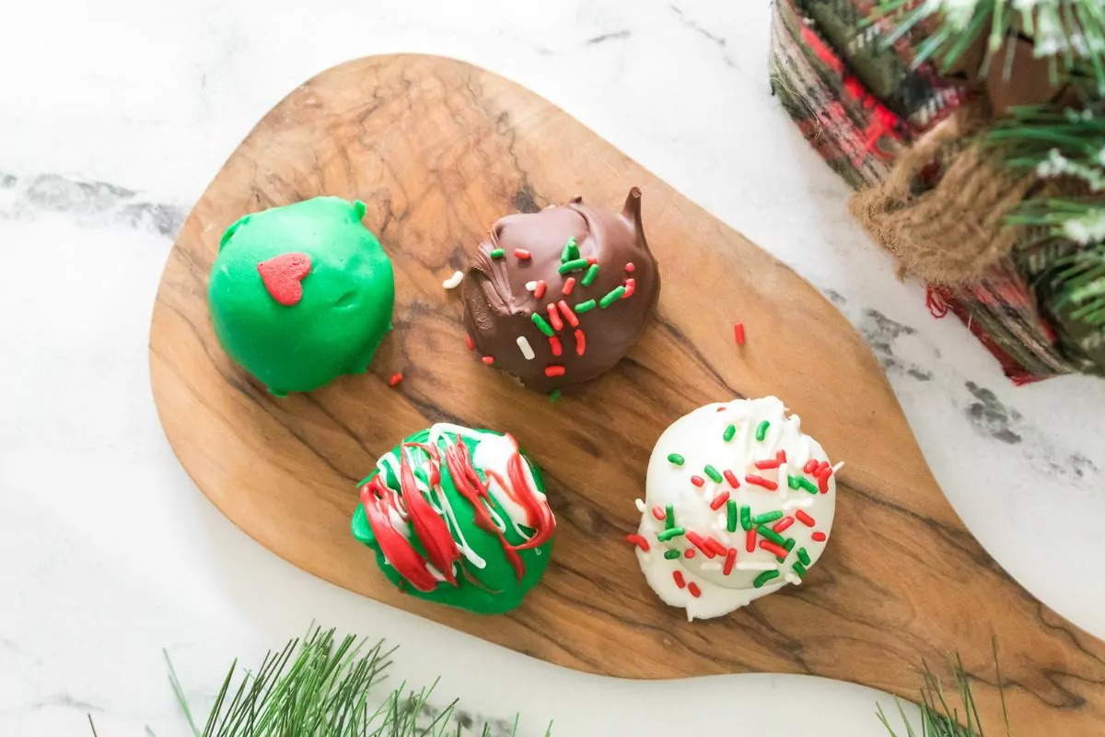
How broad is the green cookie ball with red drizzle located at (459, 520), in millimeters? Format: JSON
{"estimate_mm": 39}
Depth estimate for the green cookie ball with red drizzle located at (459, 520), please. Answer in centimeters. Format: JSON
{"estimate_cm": 23.6}
